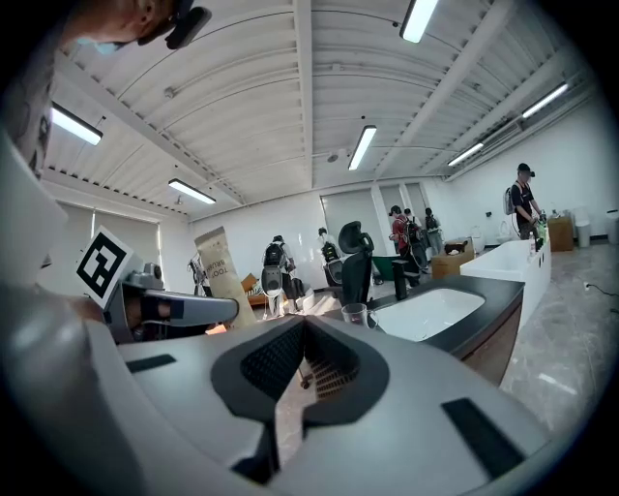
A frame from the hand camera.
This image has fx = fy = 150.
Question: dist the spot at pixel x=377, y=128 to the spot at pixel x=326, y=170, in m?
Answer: 1.46 meters

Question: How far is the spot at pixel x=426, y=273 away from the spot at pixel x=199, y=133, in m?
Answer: 4.72 meters

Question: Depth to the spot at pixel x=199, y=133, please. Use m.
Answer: 1.38 meters

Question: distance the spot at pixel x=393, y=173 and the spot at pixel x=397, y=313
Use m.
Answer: 4.31 meters

